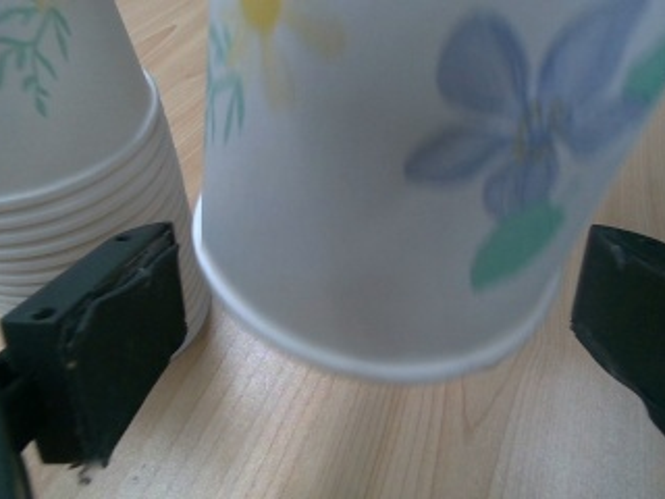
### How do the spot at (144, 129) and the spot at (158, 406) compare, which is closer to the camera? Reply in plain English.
The spot at (144, 129) is in front.

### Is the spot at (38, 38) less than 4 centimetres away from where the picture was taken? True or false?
False.

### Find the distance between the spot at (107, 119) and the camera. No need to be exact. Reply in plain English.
Around 11 centimetres.

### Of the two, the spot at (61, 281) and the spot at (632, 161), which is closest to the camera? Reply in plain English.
The spot at (61, 281), it seems.

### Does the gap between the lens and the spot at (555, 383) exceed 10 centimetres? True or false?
True.

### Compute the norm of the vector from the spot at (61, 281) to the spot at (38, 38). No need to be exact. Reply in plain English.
That's roughly 5 centimetres.

